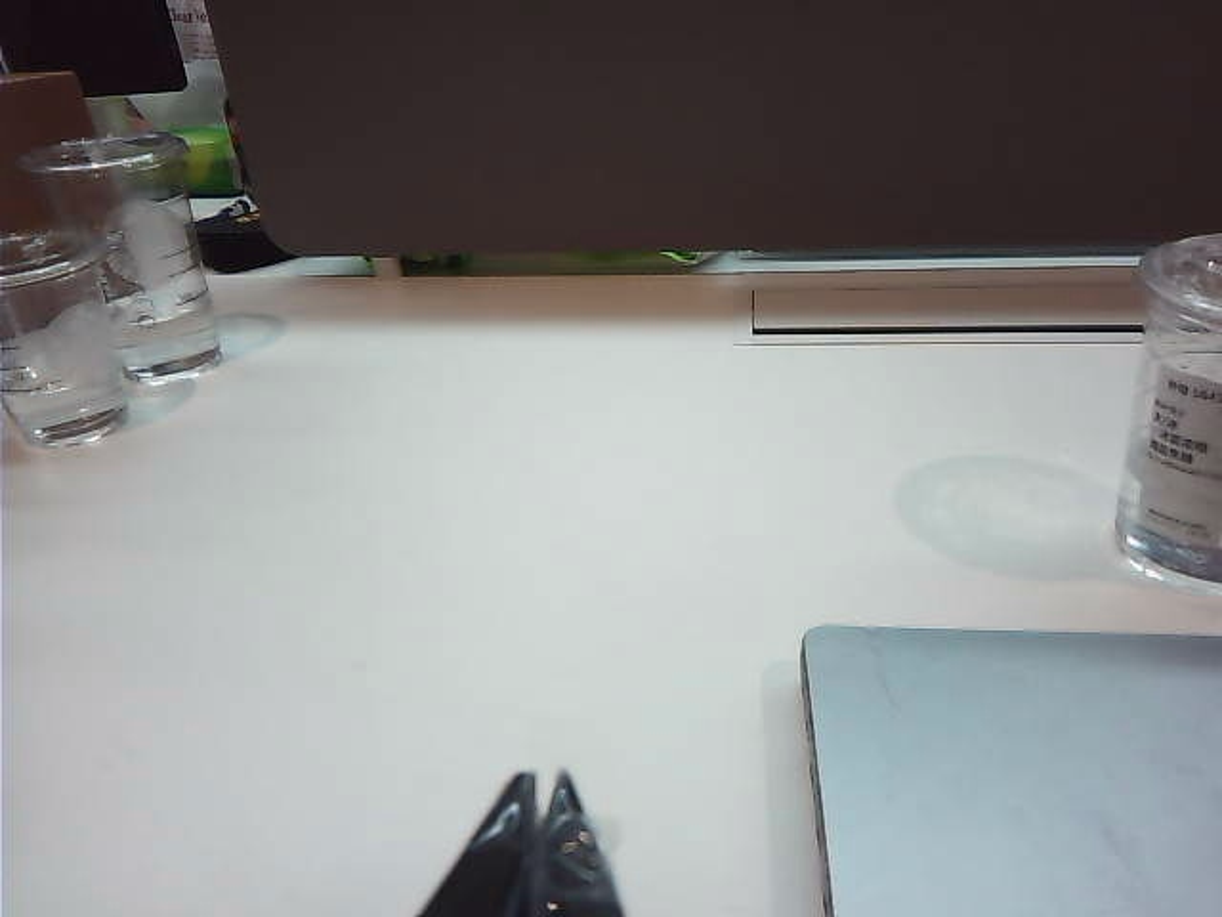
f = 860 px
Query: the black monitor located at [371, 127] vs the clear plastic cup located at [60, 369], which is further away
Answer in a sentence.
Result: The more distant is the black monitor.
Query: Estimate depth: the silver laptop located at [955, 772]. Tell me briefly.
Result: About 24.9 cm.
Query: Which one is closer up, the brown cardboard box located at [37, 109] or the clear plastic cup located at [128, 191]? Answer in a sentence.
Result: It looks like the clear plastic cup is nearer.
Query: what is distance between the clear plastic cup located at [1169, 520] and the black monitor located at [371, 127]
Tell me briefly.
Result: ~60.4 cm
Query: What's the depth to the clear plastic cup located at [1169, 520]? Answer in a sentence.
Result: Its depth is about 33.9 cm.
